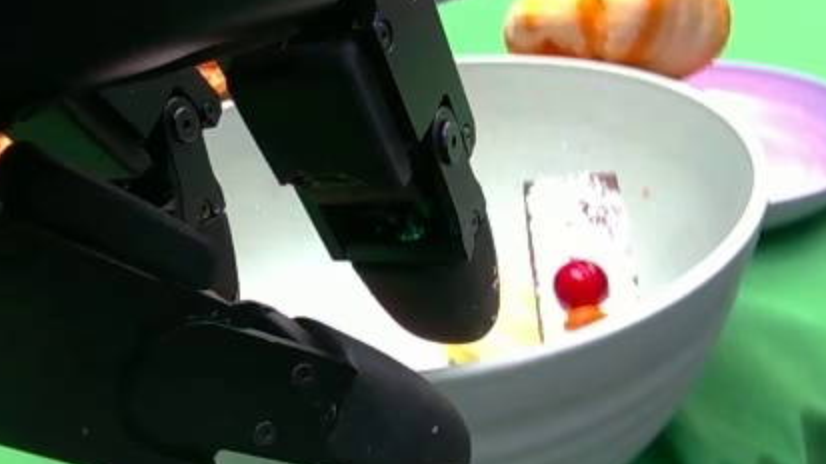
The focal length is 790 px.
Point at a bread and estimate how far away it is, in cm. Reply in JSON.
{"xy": [617, 11], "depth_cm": 35.7}
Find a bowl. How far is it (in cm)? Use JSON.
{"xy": [653, 319], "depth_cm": 15.3}
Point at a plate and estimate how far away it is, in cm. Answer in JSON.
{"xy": [817, 129], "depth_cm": 40.4}
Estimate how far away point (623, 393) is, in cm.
16.1
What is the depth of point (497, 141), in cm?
29.6
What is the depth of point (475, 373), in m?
0.144
